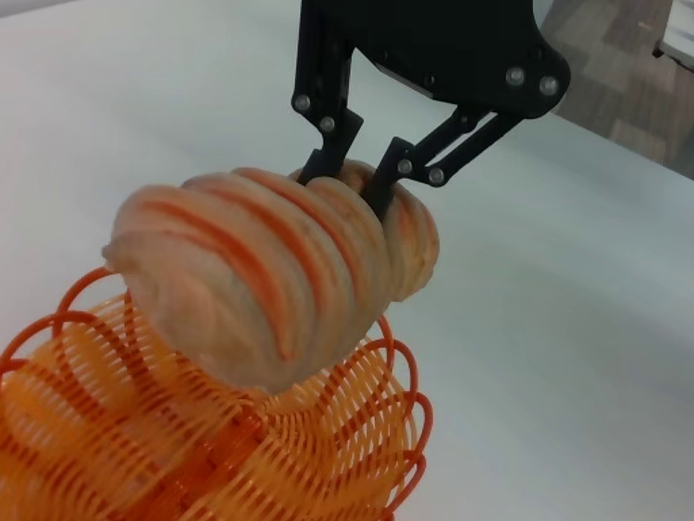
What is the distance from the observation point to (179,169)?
47.2 cm

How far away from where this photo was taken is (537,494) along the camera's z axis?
35.0cm

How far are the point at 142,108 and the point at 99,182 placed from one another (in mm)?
98

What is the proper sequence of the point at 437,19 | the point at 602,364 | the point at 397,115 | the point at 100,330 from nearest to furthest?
the point at 437,19 < the point at 100,330 < the point at 602,364 < the point at 397,115

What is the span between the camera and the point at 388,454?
0.946 ft

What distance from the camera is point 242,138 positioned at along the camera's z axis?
531 millimetres

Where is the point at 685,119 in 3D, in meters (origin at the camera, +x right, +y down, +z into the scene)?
(1.286, -0.536, 3.150)

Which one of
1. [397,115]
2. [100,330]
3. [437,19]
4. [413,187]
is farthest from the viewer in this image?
[397,115]

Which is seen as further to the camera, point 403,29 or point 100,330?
point 100,330

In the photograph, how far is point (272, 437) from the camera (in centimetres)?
30.6

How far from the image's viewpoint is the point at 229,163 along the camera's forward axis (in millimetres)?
498

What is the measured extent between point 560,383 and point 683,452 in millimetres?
67

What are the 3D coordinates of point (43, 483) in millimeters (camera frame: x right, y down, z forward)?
(-93, 69, 256)

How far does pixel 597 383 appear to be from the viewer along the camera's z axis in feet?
1.429

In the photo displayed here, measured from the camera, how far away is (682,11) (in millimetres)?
1988

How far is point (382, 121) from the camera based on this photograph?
634mm

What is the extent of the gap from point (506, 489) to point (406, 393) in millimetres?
76

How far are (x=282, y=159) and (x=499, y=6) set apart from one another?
338 millimetres

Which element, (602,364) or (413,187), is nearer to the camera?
(602,364)

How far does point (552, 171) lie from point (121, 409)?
470 mm

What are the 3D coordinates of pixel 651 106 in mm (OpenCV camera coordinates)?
(1161, -589, 3159)

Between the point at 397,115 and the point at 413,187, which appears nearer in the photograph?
the point at 413,187

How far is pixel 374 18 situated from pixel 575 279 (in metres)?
0.359
